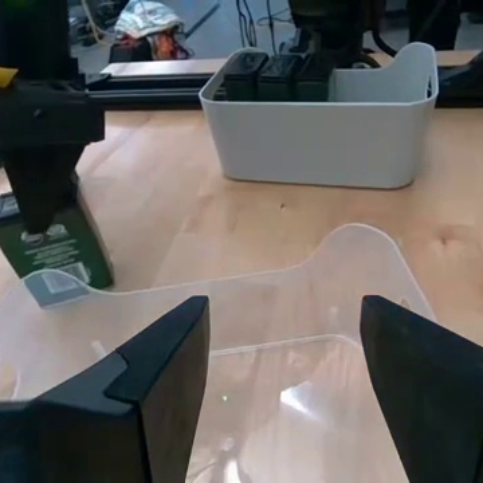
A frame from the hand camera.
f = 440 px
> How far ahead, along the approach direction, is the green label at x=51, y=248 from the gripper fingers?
173 millimetres
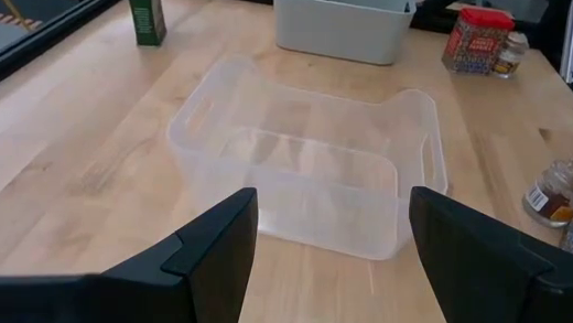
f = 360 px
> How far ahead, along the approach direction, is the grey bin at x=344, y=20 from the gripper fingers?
404 millimetres
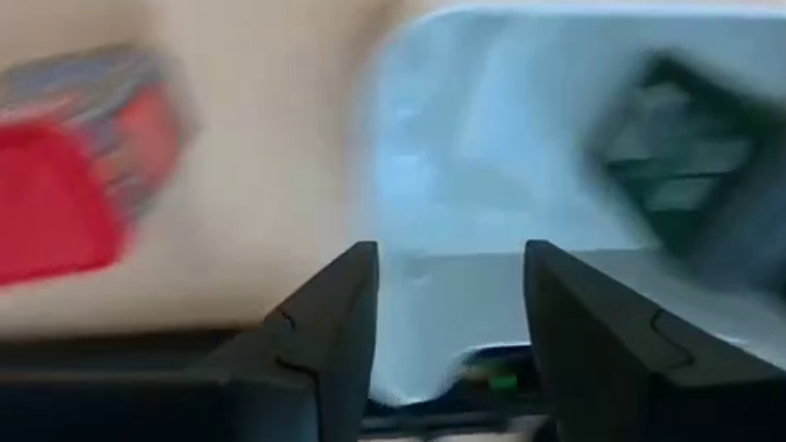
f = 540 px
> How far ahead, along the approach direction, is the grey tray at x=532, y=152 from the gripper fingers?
132 millimetres
